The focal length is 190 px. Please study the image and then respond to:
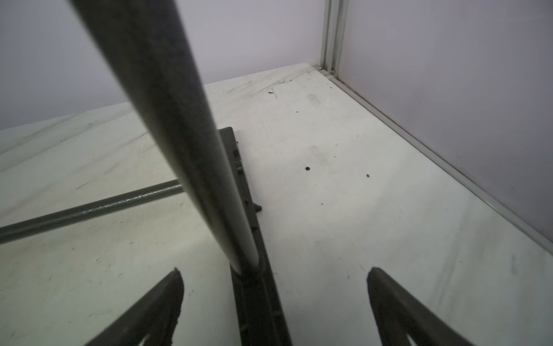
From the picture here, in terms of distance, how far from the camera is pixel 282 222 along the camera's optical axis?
0.566 feet

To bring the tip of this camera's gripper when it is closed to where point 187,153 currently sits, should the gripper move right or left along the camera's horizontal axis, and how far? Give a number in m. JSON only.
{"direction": "left", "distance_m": 0.023}

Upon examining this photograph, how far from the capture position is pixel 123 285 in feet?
0.48

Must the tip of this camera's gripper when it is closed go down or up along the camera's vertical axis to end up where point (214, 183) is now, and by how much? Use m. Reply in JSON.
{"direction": "up", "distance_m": 0.046}

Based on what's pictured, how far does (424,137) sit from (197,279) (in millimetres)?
327

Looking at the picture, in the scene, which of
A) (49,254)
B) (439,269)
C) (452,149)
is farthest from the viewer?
(452,149)

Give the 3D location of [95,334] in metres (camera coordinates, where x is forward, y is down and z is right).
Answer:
(0.129, 0.102, -0.118)

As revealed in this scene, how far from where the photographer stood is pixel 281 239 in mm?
162

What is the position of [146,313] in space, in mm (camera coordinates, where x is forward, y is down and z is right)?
(70, 49, -46)

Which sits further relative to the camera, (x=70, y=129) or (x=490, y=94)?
(x=70, y=129)

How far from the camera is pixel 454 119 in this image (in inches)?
9.28

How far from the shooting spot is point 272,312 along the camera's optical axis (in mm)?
112

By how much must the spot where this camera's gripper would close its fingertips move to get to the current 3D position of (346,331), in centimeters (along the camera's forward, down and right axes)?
(2.6, 4.4, 4.5)

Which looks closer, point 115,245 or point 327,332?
point 327,332

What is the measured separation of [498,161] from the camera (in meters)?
0.21

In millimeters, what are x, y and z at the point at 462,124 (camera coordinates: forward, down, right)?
(228, -48, 224)

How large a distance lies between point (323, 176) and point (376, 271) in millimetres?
122

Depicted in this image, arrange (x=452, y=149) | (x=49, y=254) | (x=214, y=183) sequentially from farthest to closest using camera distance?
(x=452, y=149)
(x=49, y=254)
(x=214, y=183)

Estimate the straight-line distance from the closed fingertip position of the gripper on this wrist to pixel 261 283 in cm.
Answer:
3.0

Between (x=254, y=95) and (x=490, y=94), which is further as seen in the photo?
(x=254, y=95)

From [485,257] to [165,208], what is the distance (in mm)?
270

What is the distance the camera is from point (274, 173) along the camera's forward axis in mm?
212

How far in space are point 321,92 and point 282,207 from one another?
0.714 ft

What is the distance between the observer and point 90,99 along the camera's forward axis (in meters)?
0.34

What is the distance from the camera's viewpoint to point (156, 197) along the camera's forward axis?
0.19 m

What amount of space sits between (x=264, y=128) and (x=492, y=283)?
0.806 feet

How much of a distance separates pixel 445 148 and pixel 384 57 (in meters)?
0.16
